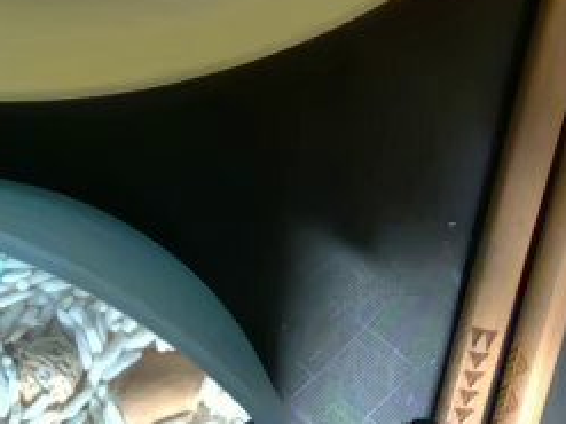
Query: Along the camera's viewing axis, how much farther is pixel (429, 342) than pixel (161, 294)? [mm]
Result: Depth difference is 28 millimeters.
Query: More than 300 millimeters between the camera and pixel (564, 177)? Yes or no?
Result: No
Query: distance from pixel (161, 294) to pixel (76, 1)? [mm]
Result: About 42 millimeters apart.
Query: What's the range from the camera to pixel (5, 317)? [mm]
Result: The camera is 111 millimeters from pixel (5, 317).
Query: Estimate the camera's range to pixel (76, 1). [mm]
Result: The depth is 103 millimeters.
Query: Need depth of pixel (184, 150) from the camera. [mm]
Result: Approximately 115 millimeters.
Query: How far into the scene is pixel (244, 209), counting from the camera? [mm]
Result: It's roughly 118 millimeters from the lens.
